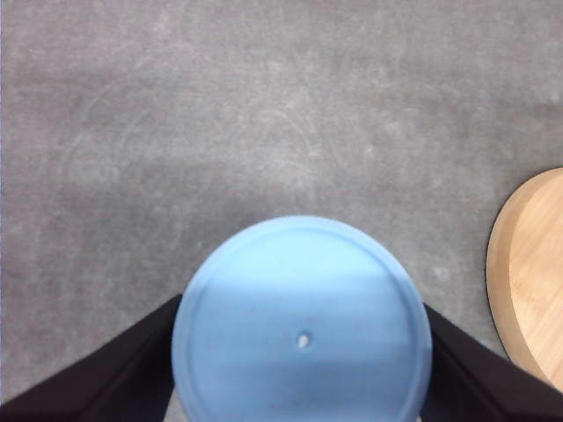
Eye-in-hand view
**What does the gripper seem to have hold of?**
A round, light blue object

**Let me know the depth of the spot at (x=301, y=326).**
The camera is 3.6 inches from the spot at (x=301, y=326).

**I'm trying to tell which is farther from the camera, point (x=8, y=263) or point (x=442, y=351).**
Point (x=8, y=263) is more distant.

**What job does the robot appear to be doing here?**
It seems to be picking up or moving a round blue object over a grey surface.

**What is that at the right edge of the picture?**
A round, flat wooden piece, partly out of view

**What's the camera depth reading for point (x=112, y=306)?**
Its depth is about 7.3 inches.

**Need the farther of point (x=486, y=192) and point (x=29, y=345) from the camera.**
Point (x=486, y=192) is more distant.

